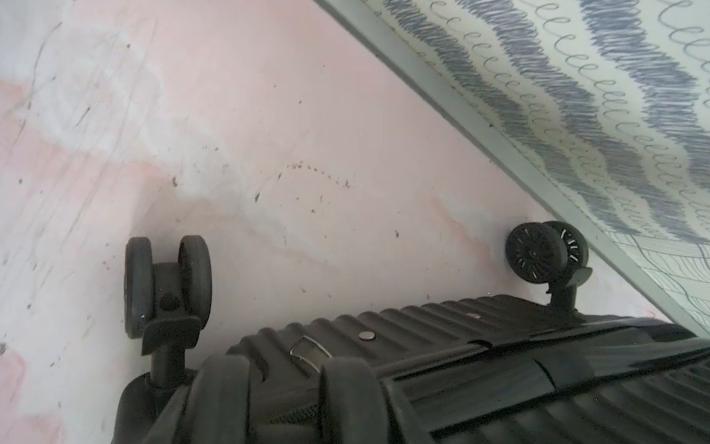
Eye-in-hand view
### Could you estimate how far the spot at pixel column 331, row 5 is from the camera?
About 278 mm from the camera.

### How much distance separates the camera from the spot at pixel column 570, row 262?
The camera is 385 mm from the spot at pixel column 570, row 262.

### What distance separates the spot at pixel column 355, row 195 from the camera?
Its depth is about 304 mm.

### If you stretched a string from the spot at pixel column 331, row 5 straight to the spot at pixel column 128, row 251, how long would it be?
Best guess: 213 mm.

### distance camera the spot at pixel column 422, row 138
The camera is 336 mm from the spot at pixel column 422, row 138.

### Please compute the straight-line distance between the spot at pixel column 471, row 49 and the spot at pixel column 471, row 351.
Best guess: 216 mm.

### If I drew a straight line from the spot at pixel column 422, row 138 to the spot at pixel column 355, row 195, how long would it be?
My estimate is 79 mm.

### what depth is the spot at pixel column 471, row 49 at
321 mm from the camera.

